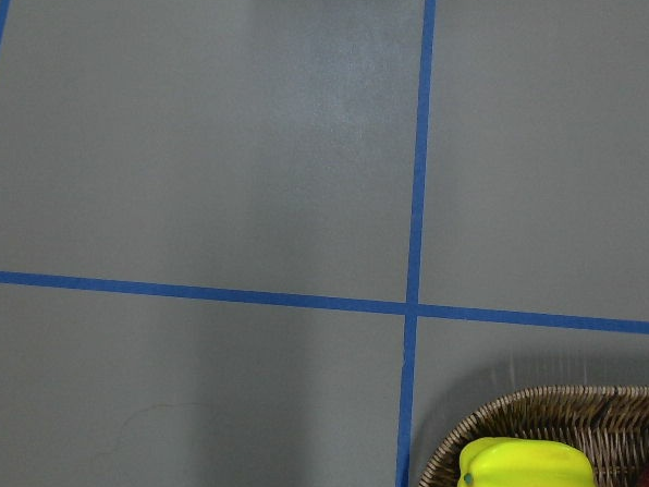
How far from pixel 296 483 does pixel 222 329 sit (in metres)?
0.14

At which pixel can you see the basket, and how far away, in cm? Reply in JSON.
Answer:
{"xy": [518, 415], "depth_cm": 38.3}

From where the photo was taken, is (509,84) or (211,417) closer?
(211,417)

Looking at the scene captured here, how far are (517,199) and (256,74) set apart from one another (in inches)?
10.08

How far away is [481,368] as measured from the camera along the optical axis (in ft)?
1.34

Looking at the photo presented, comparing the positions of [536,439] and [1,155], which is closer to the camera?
[536,439]

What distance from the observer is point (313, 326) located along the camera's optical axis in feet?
1.37

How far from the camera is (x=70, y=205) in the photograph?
17.25 inches

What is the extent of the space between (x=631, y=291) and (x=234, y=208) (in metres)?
0.34

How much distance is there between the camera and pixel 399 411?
40.5cm

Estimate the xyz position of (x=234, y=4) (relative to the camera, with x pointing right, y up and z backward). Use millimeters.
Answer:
(-84, 222, -467)

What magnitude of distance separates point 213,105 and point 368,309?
22.8cm

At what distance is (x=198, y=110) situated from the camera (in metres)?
0.45

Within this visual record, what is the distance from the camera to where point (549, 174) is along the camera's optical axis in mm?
434

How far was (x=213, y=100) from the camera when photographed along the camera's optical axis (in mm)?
452

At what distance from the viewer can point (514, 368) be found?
409mm

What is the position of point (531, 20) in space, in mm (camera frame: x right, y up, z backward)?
(189, 204, -458)

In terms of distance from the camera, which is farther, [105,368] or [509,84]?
[509,84]
